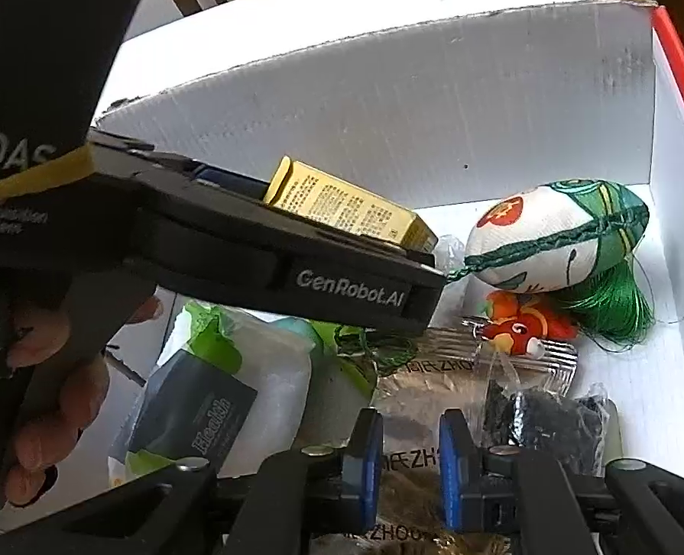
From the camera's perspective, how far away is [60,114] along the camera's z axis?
0.095 metres

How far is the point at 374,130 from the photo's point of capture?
26.3cm

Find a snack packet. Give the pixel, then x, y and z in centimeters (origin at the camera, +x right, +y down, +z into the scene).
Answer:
(470, 382), at (4.5, 3.7, 19.8)

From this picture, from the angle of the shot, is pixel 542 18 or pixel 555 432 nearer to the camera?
pixel 555 432

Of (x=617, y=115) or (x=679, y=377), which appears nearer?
(x=679, y=377)

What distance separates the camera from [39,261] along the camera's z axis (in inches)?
4.01

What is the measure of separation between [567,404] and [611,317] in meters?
0.055

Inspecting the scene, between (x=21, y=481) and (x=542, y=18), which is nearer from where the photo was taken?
(x=21, y=481)

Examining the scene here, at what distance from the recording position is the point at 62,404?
154mm

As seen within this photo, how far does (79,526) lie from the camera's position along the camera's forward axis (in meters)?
0.071

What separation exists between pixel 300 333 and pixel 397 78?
11.7 cm

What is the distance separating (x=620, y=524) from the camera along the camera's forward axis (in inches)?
2.93

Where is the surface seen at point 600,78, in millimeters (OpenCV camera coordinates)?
(107, -86, 215)

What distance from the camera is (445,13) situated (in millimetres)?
409

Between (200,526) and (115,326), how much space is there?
0.317 feet

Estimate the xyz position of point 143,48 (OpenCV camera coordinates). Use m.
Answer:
(-0.228, -0.254, 0.579)

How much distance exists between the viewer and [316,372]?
23.8 cm
